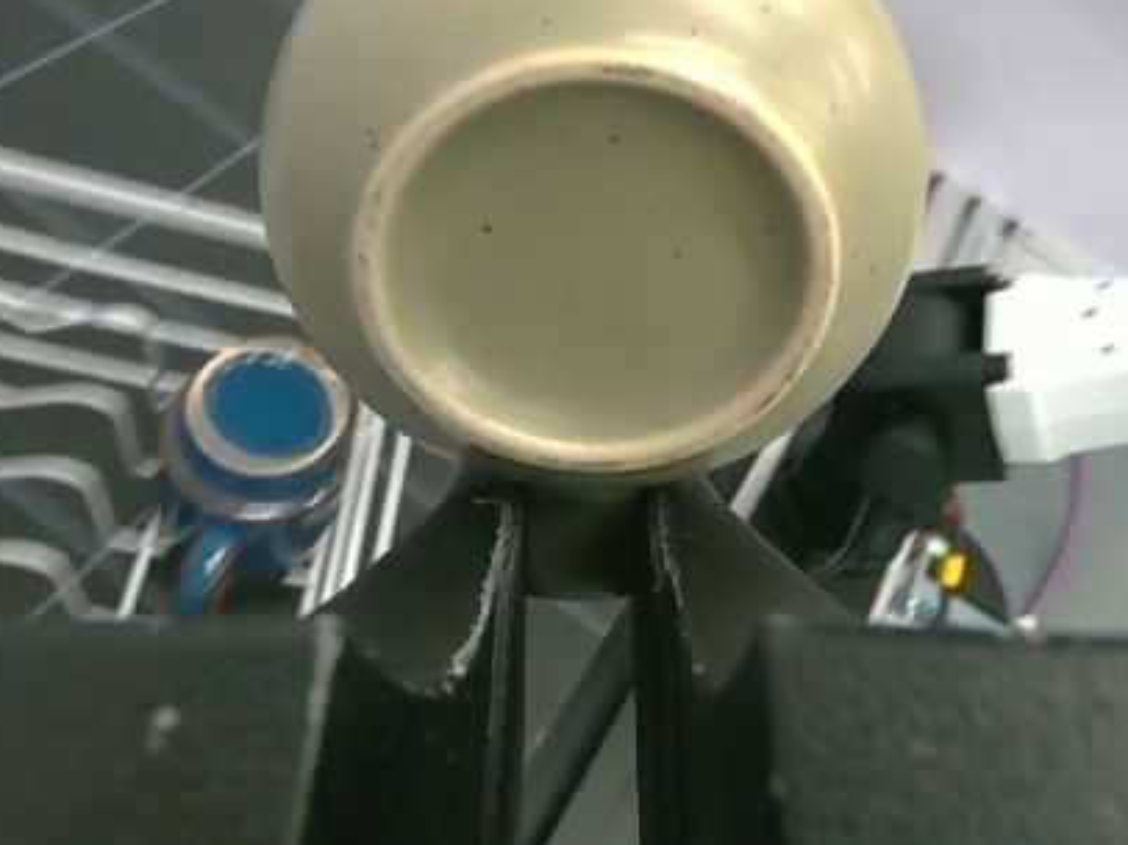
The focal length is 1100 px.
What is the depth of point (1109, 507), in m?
0.611
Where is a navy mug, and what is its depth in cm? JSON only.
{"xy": [254, 440], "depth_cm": 35.1}
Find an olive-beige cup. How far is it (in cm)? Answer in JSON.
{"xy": [593, 123], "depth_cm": 8.2}
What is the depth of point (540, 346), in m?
0.093
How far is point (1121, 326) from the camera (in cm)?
40.0
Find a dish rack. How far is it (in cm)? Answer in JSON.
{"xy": [56, 343], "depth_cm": 46.4}
